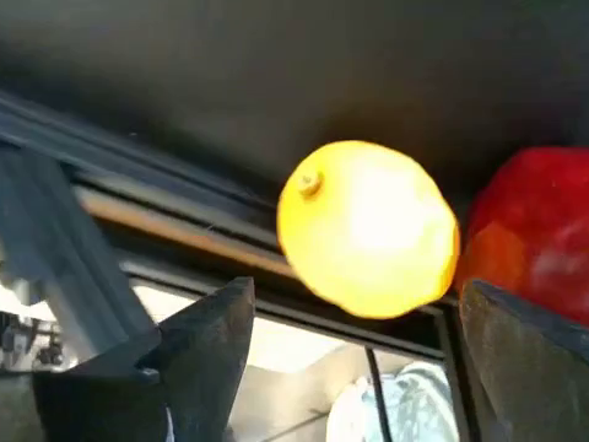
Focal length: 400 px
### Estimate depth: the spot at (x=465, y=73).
Depth: 0.122 m.

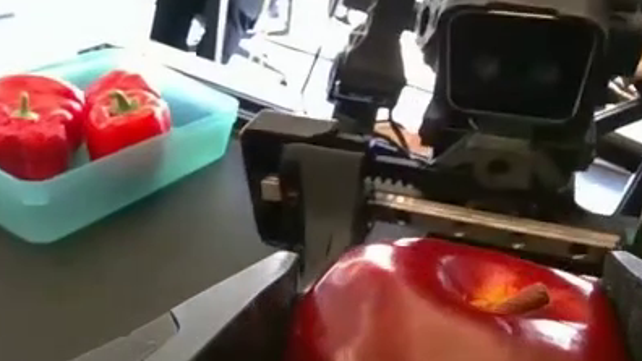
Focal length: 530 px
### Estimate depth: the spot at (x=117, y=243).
Depth: 0.474 m.

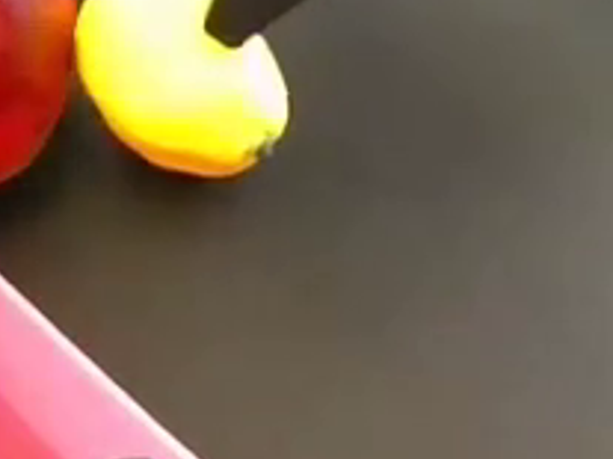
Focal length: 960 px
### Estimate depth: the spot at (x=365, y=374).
Depth: 0.246 m.

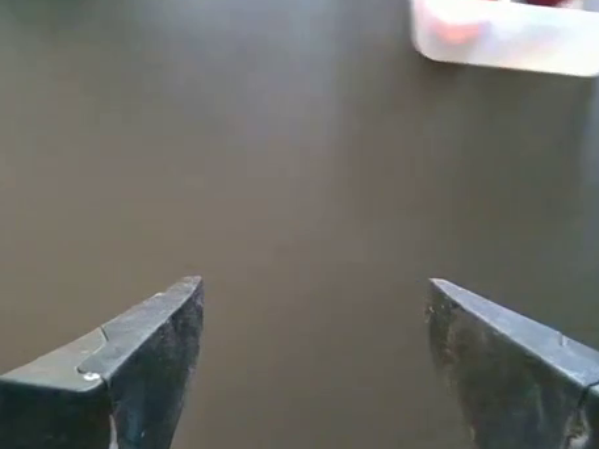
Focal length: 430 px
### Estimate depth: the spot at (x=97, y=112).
Depth: 0.303 m.

